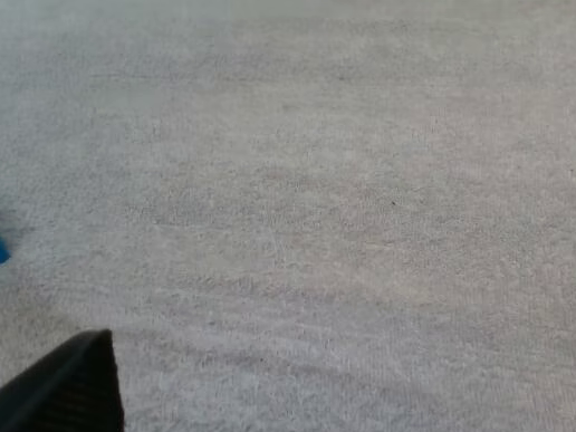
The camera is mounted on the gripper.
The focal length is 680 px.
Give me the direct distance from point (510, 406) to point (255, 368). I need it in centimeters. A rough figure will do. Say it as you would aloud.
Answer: thirteen centimetres
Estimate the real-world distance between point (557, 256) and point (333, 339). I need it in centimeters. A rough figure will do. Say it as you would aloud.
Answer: fourteen centimetres
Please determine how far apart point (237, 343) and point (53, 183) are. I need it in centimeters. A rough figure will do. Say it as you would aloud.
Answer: twenty-one centimetres
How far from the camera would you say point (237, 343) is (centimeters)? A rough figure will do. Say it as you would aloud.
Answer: thirty-eight centimetres
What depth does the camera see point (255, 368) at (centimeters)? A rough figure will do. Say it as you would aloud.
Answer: thirty-six centimetres
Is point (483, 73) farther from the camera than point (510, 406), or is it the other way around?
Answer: point (483, 73)
